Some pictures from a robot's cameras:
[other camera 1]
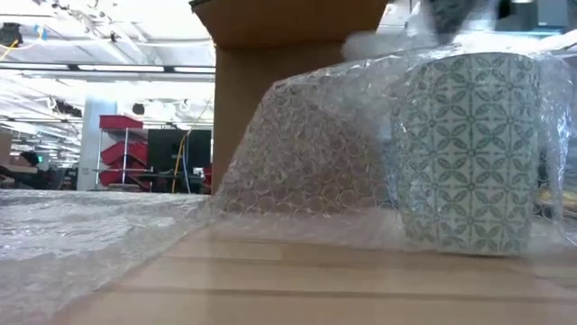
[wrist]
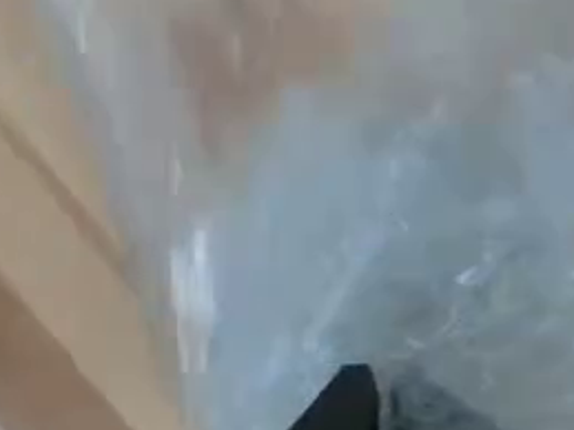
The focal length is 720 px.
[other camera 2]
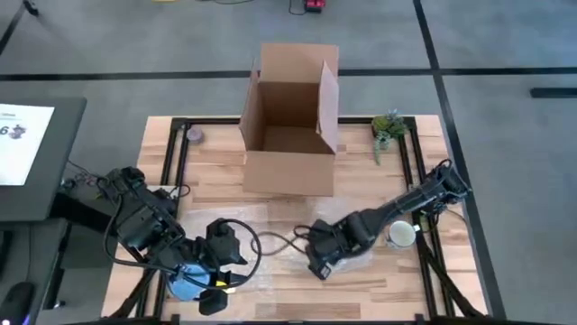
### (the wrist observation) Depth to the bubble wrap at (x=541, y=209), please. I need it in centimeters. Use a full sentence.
By my estimate, the bubble wrap at (x=541, y=209) is 22.3 cm from the camera.

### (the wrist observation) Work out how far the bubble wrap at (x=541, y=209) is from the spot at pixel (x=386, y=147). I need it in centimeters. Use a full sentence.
The distance from the bubble wrap at (x=541, y=209) to the spot at pixel (x=386, y=147) is 5.2 cm.

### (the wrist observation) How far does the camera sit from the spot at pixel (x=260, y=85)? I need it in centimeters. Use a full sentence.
From the lens, the spot at pixel (x=260, y=85) is about 23.3 cm away.

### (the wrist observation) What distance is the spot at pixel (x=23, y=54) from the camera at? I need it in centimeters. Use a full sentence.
Looking through the camera, the spot at pixel (x=23, y=54) is about 24.9 cm away.

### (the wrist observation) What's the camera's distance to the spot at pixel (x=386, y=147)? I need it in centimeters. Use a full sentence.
The camera is separated from the spot at pixel (x=386, y=147) by 23.0 cm.

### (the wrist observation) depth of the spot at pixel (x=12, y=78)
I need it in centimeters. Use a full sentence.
The estimated depth of the spot at pixel (x=12, y=78) from the camera is 25.1 cm.

